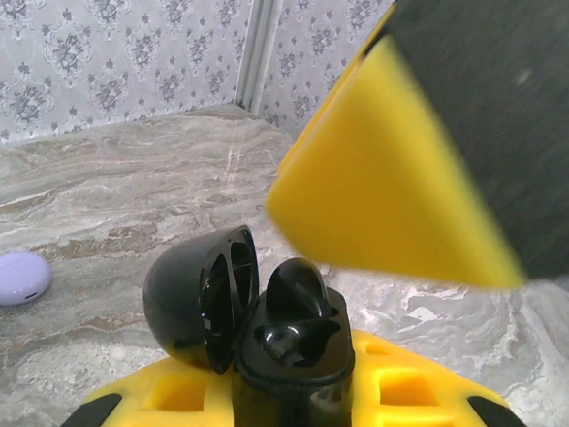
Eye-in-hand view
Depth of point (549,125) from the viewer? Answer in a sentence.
Seen from the camera, point (549,125) lies at a depth of 4.3 centimeters.
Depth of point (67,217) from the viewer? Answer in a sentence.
Seen from the camera, point (67,217) lies at a depth of 39.6 centimeters.
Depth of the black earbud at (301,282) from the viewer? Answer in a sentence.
Seen from the camera, the black earbud at (301,282) lies at a depth of 7.7 centimeters.
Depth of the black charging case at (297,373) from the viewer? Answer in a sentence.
Seen from the camera, the black charging case at (297,373) lies at a depth of 5.8 centimeters.
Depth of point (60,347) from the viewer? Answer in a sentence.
Seen from the camera, point (60,347) lies at a depth of 28.5 centimeters.
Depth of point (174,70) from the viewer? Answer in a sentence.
Seen from the camera, point (174,70) lies at a depth of 66.2 centimeters.
